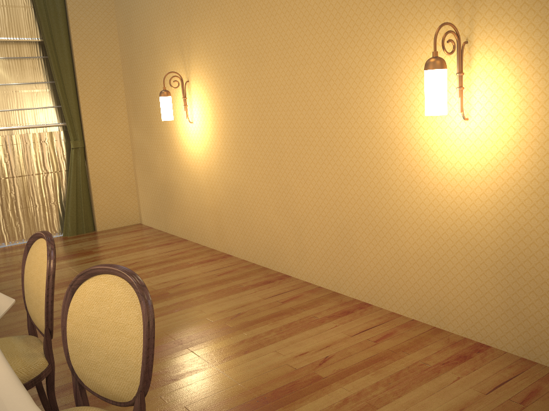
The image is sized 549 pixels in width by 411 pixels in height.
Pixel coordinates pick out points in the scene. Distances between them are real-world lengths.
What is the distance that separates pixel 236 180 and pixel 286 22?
1560 millimetres

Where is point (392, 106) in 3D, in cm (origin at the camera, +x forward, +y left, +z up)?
(343, -73, 61)

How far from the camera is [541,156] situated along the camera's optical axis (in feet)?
8.84

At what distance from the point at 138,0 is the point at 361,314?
4.38m

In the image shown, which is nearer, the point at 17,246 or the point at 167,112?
the point at 167,112

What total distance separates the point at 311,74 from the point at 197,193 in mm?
2226

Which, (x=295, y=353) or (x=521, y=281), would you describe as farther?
(x=295, y=353)

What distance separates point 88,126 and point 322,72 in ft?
12.5

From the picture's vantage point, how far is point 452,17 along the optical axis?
2.98 m

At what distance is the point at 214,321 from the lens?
3.80 m

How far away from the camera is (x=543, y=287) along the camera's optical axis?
110 inches

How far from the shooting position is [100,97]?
6775 mm

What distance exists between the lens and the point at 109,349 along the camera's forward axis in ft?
5.96

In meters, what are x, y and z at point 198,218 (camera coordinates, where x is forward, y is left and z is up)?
(5.86, 0.79, -0.13)

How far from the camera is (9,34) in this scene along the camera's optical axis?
6243 mm

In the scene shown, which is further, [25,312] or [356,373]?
[25,312]

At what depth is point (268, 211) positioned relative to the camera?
4.75 meters

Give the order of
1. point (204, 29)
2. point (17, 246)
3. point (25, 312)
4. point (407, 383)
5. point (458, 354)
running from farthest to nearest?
1. point (17, 246)
2. point (204, 29)
3. point (25, 312)
4. point (458, 354)
5. point (407, 383)

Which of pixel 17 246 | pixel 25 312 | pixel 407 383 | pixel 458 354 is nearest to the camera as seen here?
pixel 407 383

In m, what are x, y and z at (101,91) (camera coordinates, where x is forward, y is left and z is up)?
(6.77, 2.09, 1.37)

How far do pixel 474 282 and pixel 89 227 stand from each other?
5.09 meters

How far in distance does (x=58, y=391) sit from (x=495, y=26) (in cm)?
298

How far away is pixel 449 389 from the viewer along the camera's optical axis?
8.91 ft
